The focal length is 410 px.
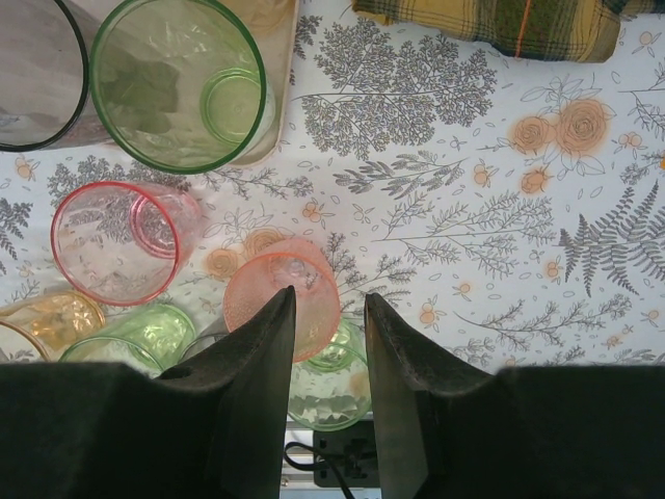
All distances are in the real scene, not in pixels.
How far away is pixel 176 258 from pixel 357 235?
15.2 centimetres

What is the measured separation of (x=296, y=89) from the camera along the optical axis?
32.5 cm

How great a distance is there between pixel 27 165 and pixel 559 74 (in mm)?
442

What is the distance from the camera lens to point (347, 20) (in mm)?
313

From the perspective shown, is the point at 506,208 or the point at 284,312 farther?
the point at 506,208

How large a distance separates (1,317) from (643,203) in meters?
0.508

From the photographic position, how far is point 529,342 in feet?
1.239

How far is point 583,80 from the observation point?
32.4 centimetres

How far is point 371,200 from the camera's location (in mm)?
346

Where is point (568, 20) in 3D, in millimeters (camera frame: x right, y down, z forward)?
(168, -163, 290)

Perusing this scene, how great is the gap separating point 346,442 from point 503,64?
364 mm

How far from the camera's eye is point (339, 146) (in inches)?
13.22

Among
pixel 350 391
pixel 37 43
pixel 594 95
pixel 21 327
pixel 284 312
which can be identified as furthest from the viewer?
pixel 350 391

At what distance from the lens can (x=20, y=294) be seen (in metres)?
0.367

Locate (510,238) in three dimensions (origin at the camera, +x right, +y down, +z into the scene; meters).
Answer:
(0.153, -0.008, 0.354)

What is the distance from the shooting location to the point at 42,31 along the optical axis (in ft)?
0.792

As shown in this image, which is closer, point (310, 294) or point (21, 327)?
point (21, 327)

